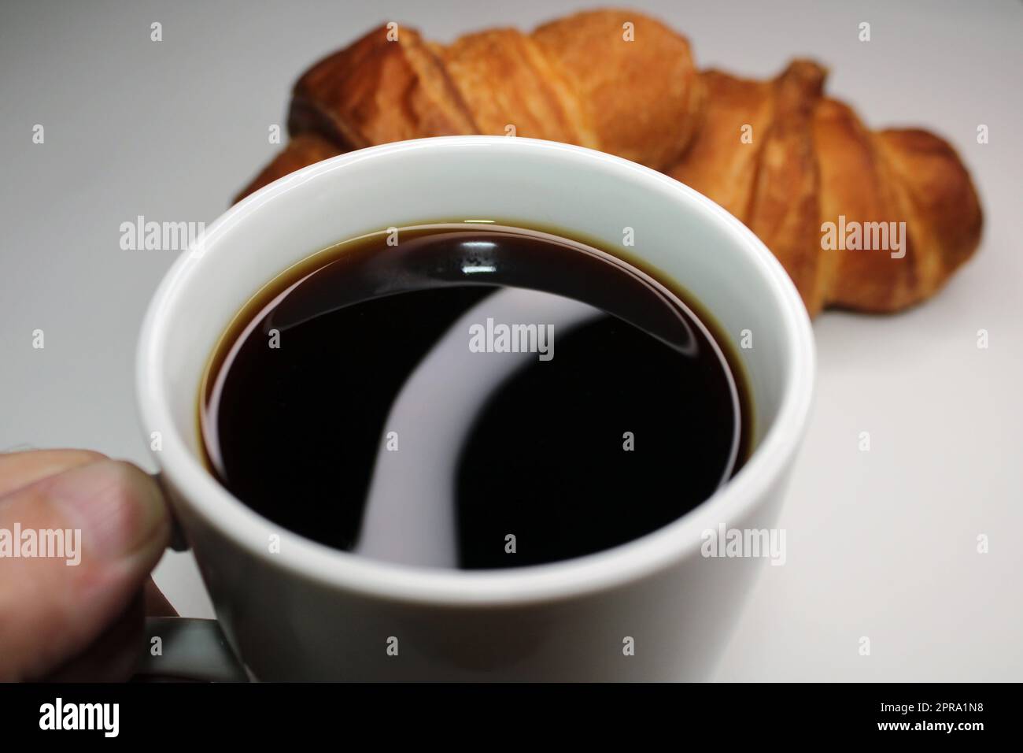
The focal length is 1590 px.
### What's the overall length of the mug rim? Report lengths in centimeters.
~8.0 centimetres

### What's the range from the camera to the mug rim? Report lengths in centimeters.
~18.4 centimetres

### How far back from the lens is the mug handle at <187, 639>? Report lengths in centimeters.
~22.7 centimetres

